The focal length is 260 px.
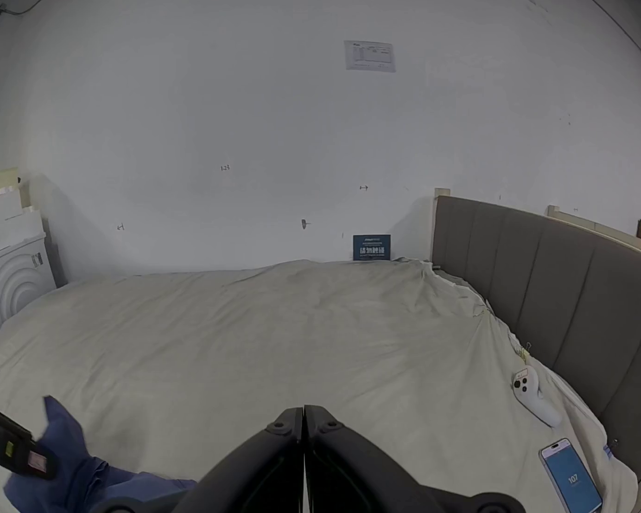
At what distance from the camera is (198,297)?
0.845m

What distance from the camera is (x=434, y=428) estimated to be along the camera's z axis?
1.082 ft

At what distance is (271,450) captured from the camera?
0.064 m

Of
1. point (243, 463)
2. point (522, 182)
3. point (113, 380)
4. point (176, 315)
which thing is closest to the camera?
point (243, 463)

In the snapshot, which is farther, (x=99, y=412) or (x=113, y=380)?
(x=113, y=380)

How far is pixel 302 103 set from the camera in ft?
3.435

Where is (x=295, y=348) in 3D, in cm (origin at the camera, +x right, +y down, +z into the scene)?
(-5.5, 20.3, 55.5)

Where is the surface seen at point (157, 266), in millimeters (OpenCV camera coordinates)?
(-853, 29, 1210)

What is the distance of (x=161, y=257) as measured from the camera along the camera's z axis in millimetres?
1199

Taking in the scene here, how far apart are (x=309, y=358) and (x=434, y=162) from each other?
105.2 centimetres

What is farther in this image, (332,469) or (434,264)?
(434,264)

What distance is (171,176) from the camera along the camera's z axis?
1101mm

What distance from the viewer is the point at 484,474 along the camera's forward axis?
23.5 centimetres

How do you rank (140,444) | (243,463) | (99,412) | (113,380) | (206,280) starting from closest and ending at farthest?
(243,463) → (140,444) → (99,412) → (113,380) → (206,280)

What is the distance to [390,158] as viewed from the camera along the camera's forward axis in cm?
112.0

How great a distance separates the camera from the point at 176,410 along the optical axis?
1.207 ft

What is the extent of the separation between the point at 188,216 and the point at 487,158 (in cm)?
148.9

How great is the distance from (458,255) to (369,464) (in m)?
0.951

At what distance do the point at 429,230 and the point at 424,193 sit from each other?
18.2 centimetres

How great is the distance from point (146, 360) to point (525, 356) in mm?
854

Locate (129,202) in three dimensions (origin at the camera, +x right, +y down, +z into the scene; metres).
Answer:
(-0.974, -0.313, 1.117)

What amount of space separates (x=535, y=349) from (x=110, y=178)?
1826 mm

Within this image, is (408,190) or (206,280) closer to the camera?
(206,280)
